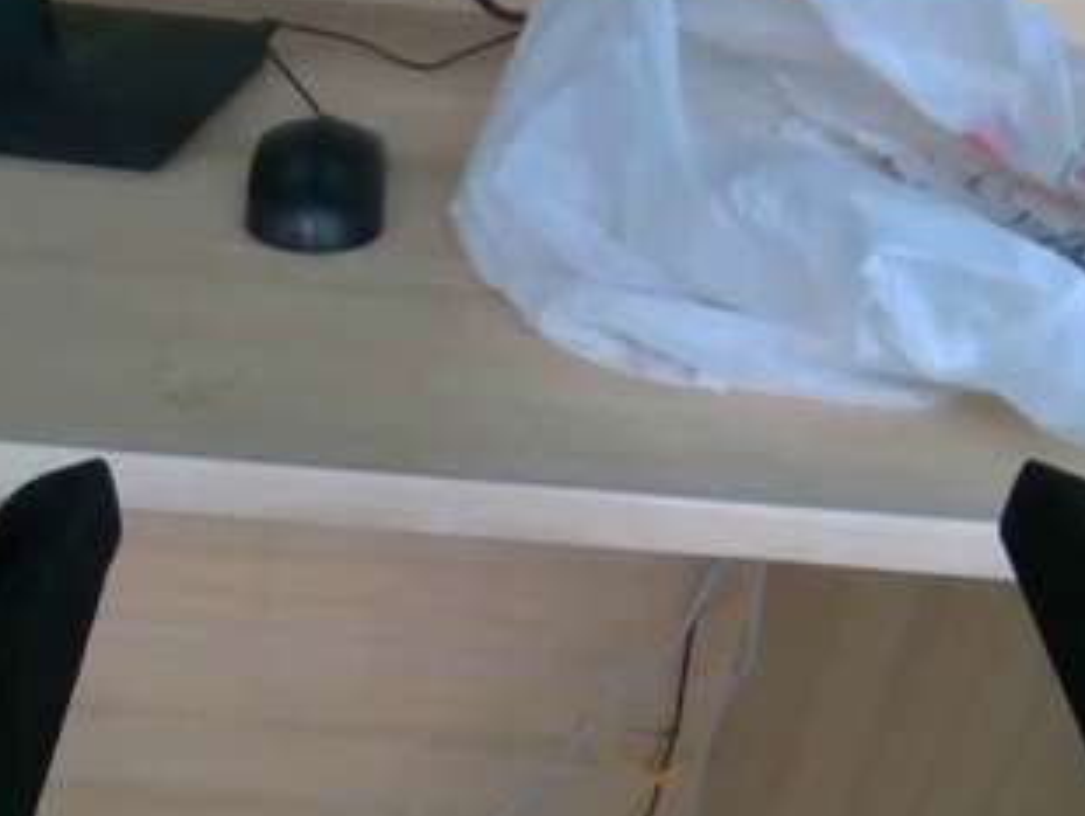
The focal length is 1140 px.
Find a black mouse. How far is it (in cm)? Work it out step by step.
Position in the image: (320, 155)
Edges: (249, 178), (382, 191)
Size in pixels = sqrt((382 - 249)**2 + (191 - 178)**2) = 134 px
Real size ~ 4.8 cm
Depth = focal length * real size / size in pixels = 1140 * 4.8 / 134 = 40.8 cm
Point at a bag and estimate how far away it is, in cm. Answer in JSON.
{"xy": [824, 190], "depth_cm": 30.3}
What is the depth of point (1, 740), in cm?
9.7
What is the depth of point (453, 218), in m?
0.422
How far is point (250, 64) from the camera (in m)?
0.551
